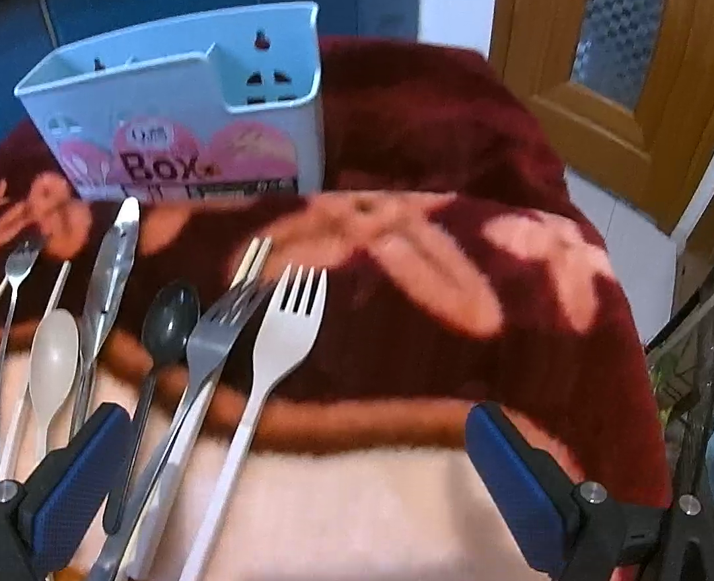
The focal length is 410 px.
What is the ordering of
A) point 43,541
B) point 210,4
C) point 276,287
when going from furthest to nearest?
point 210,4, point 276,287, point 43,541

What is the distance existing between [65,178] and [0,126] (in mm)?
416

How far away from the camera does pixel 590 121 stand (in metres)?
1.140

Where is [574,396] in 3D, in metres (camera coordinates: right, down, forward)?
(0.101, 0.047, 0.162)

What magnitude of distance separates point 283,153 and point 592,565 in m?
0.226

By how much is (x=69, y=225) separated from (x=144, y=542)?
0.698 ft

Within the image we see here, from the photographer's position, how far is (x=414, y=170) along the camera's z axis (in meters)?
0.282

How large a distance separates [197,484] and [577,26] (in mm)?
1458

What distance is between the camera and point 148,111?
183mm

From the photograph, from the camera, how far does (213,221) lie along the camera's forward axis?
0.225 meters

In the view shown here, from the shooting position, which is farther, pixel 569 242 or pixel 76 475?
pixel 569 242

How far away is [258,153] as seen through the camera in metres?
0.217

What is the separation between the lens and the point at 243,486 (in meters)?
0.136

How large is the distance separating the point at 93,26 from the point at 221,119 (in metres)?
0.617

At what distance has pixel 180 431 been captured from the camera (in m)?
0.143

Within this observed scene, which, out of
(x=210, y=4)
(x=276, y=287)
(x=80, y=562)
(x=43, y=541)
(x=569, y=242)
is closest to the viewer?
(x=43, y=541)

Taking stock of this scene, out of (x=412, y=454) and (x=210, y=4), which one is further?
(x=210, y=4)

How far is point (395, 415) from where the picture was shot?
6.18 inches

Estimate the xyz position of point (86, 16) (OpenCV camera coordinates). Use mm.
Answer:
(-449, -490, 468)

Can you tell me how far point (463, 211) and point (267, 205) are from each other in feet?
0.376

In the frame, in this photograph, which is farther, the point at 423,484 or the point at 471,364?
the point at 471,364

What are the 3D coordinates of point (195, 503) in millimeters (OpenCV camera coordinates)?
(-58, 82, 129)

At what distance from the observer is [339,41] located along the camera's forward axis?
1.419 feet
